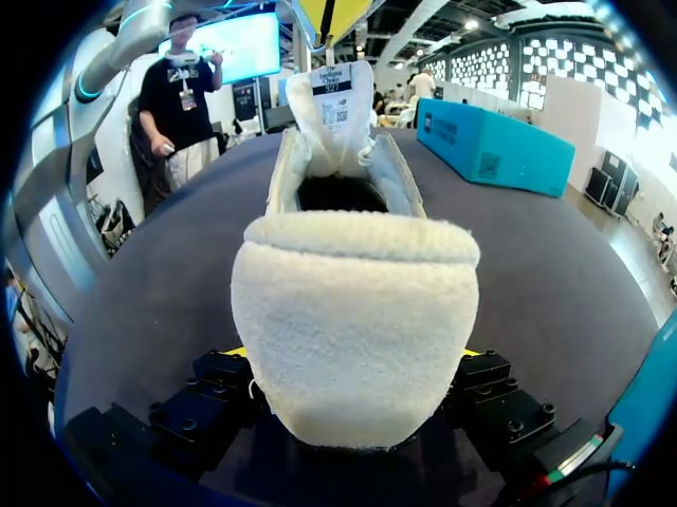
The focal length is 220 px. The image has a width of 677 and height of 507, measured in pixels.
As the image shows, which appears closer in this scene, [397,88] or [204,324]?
[204,324]

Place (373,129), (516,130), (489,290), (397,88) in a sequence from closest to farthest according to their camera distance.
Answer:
(489,290) → (516,130) → (373,129) → (397,88)

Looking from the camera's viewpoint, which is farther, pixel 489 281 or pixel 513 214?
pixel 513 214

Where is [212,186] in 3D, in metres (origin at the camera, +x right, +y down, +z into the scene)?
(-0.291, -0.151, 0.374)

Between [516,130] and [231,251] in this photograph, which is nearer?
[231,251]

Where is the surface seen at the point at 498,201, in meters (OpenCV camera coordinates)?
(0.236, -0.095, 0.298)

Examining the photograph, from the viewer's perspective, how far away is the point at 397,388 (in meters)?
0.053

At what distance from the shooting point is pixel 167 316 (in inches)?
5.86

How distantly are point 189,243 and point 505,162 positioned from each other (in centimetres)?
52.1

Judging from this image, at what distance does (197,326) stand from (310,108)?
18.9 cm

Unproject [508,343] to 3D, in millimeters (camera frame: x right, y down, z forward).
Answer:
(117, 64, 130)

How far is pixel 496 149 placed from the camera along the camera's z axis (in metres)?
0.296

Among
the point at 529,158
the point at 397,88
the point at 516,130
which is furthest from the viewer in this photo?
the point at 397,88

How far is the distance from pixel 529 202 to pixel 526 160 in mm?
86

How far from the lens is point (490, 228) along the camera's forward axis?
0.789ft

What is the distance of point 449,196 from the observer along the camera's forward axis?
29.9 centimetres

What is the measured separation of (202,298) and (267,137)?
0.787 m

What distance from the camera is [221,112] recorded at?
9.775 feet

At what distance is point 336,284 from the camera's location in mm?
51

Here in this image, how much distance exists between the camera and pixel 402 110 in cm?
220.7

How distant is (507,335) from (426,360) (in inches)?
5.23

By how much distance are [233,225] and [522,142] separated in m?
0.495

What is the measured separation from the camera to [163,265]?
0.200 m
